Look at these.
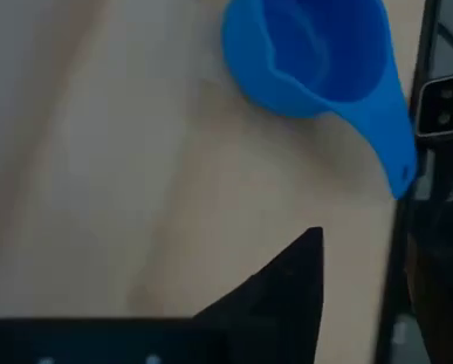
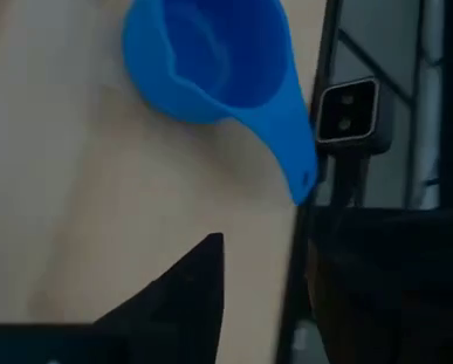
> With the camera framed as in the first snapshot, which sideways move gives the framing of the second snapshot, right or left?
right
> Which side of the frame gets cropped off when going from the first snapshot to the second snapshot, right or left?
left
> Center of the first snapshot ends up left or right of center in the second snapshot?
left
